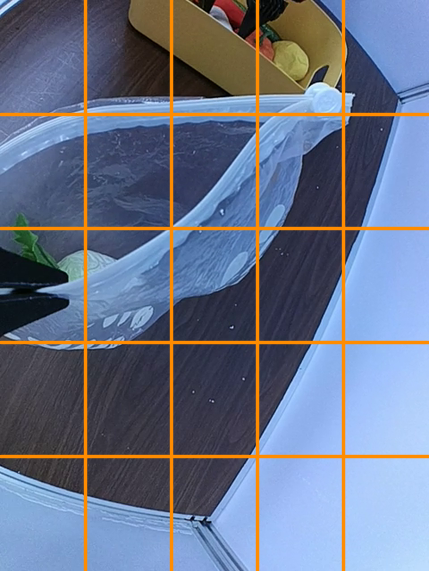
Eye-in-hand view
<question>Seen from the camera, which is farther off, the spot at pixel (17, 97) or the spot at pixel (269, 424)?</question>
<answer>The spot at pixel (269, 424) is further away.</answer>
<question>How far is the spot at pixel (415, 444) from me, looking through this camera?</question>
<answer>I'd estimate 0.306 m.</answer>
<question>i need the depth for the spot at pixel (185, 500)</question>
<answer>That's 0.420 m.</answer>
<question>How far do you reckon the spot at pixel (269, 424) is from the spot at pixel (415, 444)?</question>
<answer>roughly 0.250 m</answer>
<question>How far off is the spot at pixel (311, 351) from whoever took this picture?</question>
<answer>It's 0.509 m away.</answer>
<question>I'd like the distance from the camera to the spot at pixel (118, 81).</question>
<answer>0.314 m from the camera.</answer>
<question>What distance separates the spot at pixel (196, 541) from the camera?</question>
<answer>Estimated at 0.417 m.</answer>
